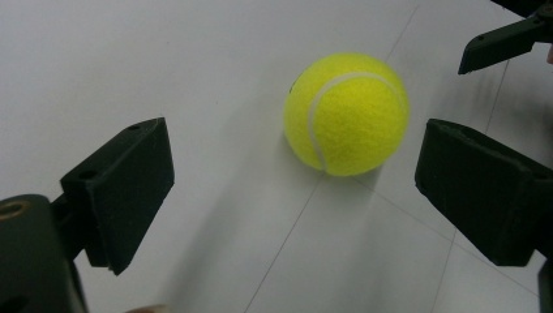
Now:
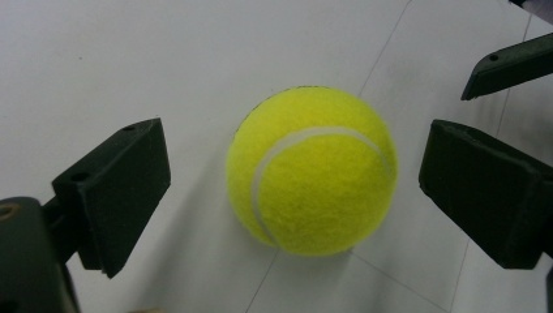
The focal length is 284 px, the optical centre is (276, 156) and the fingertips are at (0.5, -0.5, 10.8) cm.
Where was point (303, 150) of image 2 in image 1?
[345, 85]
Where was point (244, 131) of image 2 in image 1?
[302, 80]
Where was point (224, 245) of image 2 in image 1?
[276, 177]
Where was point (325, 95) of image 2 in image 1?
[358, 55]
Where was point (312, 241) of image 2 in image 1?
[350, 151]
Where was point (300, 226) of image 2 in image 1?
[342, 138]
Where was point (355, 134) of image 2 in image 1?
[379, 78]
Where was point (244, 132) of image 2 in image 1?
[302, 81]
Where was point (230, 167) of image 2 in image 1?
[289, 105]
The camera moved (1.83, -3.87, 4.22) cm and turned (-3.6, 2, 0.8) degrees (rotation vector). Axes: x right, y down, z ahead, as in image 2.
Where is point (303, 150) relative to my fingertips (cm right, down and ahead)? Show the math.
In image 1: (345, 85)
Lens distortion: small
With the camera's turn undone = (345, 85) rotated by (3.6, -2, -0.8) degrees = (335, 65)
Parallax in y = 65 - 150 = -85 px
Pixels from centre = 65 - 156 = -91 px
Depth = (focal length * move down - pixels from centre * move ahead) / parallax = (284 * (-3.87) - (-91) * 4.22) / (-85) = (-1099.08 - (-384.02)) / (-85) = -715.06 / (-85) = 8.4 cm
Right of the camera = (x - centre x) * depth / focal length = (303 - 276) * 8.4 / 284 = 0.8 cm
Down from the camera = (y - centre y) * depth / focal length = (150 - 156) * 8.4 / 284 = -0.2 cm
Offset = (right, down, depth) - fingertips = (0.8, -0.2, 8.4) - (0.5, -0.5, 10.8) = (0.3, 0.3, -2.4) cm
Between the fingers? yes
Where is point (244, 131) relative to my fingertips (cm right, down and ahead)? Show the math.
In image 1: (302, 80)
Lens distortion: small
With the camera's turn undone = (302, 80) rotated by (3.6, -2, -0.8) degrees = (291, 60)
Parallax in y = 60 - 131 = -71 px
Pixels from centre = 60 - 156 = -96 px
Depth = (focal length * move down - pixels from centre * move ahead) / parallax = (284 * (-3.87) - (-96) * 4.22) / (-71) = (-1099.08 - (-405.12)) / (-71) = -693.96 / (-71) = 9.8 cm
Right of the camera = (x - centre x) * depth / focal length = (244 - 276) * 9.8 / 284 = -1.1 cm
Down from the camera = (y - centre y) * depth / focal length = (131 - 156) * 9.8 / 284 = -0.9 cm
Offset = (right, down, depth) - fingertips = (-1.1, -0.9, 9.8) - (0.5, -0.5, 10.8) = (-1.6, -0.4, -1.0) cm
Between the fingers? yes
